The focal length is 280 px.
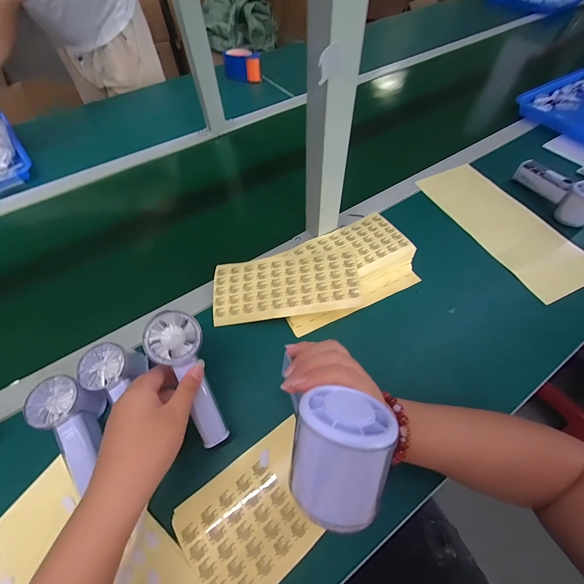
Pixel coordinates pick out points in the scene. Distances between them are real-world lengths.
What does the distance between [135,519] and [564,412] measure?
1140mm

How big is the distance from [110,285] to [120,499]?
42.29 inches

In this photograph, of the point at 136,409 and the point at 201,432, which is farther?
the point at 201,432

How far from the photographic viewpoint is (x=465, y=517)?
0.509m

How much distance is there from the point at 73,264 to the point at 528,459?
1271mm

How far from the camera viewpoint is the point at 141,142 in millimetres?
1068

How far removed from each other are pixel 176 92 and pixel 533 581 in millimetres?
1532

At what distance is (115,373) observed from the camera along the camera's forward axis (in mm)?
325

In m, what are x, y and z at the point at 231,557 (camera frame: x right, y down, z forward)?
(-0.059, 0.260, 0.275)

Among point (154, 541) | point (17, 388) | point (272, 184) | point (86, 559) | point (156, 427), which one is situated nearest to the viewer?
point (86, 559)

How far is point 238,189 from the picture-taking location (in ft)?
2.791

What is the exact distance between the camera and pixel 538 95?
0.712m

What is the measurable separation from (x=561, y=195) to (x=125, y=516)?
2.414ft

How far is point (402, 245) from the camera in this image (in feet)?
1.464

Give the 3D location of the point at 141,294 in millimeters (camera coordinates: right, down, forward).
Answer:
(-612, 9, 1143)

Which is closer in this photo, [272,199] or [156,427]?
[156,427]

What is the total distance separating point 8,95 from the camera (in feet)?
4.561

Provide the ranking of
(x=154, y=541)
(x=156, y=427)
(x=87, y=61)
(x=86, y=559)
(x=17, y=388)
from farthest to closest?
1. (x=87, y=61)
2. (x=17, y=388)
3. (x=154, y=541)
4. (x=156, y=427)
5. (x=86, y=559)

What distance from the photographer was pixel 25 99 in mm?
1434

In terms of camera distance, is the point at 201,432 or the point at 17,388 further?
the point at 17,388

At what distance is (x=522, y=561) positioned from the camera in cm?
45.4

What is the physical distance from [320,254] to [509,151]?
49.6 cm

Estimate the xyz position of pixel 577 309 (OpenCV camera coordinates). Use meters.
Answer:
(0.452, 0.029, 0.445)
